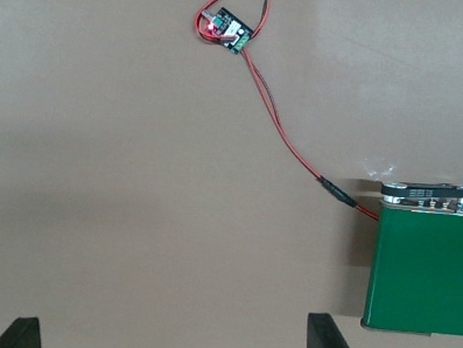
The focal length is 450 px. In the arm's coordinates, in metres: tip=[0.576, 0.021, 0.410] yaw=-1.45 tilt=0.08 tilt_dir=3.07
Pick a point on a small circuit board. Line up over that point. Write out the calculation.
Small circuit board: pixel (226, 26)
Where the gripper would land: (202, 147)
Error right in the picture ~ 0.033 m
Error up in the picture ~ 0.148 m
Picture right, in the arm's axes = (cos(yaw), sin(yaw)) = (cos(-1.45), sin(-1.45)) = (0.121, -0.993)
Picture up, in the arm's axes = (-sin(yaw), cos(yaw)) = (0.993, 0.121)
Move = error right * picture right + error up * picture up = 0.033 * (0.121, -0.993) + 0.148 * (0.993, 0.121) = (0.151, -0.015) m
New position = tip + move = (0.576, 0.021) + (0.151, -0.015) = (0.727, 0.006) m
Length of the move = sqrt(0.151**2 + (-0.015)**2) = 0.152 m
Lined up already (within 0.02 m)? 0.152 >= 0.02, so no
